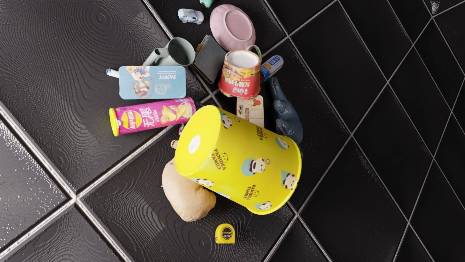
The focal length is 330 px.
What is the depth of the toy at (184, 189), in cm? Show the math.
Edges: (164, 165), (213, 208)
Actual size across the line of sight ≈ 17.3 cm
Size in pixels = √((213 − 164)² + (208 − 165)²) = 65 px
Depth = focal length × actual size ÷ size in pixels = 330 × 17.3 ÷ 65 = 87.8 cm
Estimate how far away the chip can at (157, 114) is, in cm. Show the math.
Edges: (110, 122), (195, 110)
Actual size across the line of sight ≈ 22.5 cm
Size in pixels = √((195 − 110)² + (122 − 110)²) = 86 px
Depth = focal length × actual size ÷ size in pixels = 330 × 22.5 ÷ 86 = 86.3 cm
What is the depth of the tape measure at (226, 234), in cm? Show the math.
Edges: (214, 234), (235, 234)
Actual size across the line of sight ≈ 5.8 cm
Size in pixels = 235 − 214 = 21 px
Depth = focal length × actual size ÷ size in pixels = 330 × 5.8 ÷ 21 = 91.1 cm
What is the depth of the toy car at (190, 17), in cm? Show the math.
Edges: (177, 14), (204, 17)
Actual size across the line of sight ≈ 8.5 cm
Size in pixels = √((204 − 177)² + (17 − 14)²) = 27 px
Depth = focal length × actual size ÷ size in pixels = 330 × 8.5 ÷ 27 = 103.9 cm
